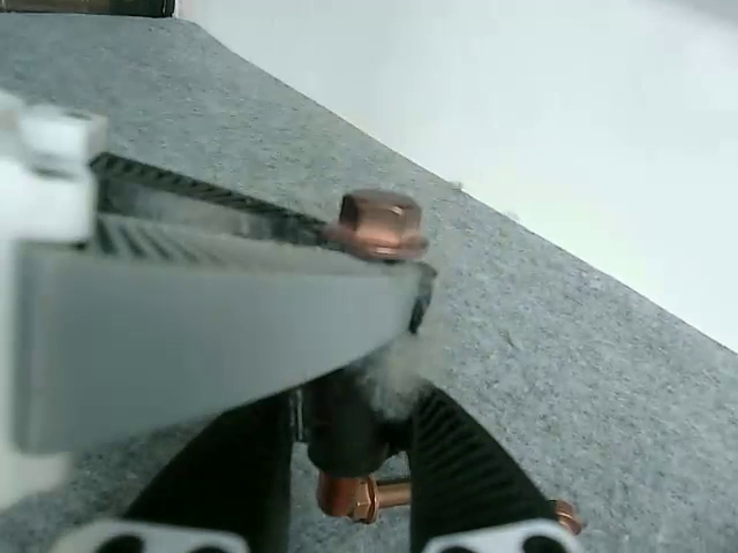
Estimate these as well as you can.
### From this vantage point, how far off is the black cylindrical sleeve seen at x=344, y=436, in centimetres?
approximately 11.2 centimeters

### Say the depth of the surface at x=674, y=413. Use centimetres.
approximately 32.9 centimeters

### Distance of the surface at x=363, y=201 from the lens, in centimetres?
approximately 9.7 centimeters

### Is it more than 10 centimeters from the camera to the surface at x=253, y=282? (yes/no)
no

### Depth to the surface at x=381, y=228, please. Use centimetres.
approximately 9.6 centimeters

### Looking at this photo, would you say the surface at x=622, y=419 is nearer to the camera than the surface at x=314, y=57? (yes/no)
yes

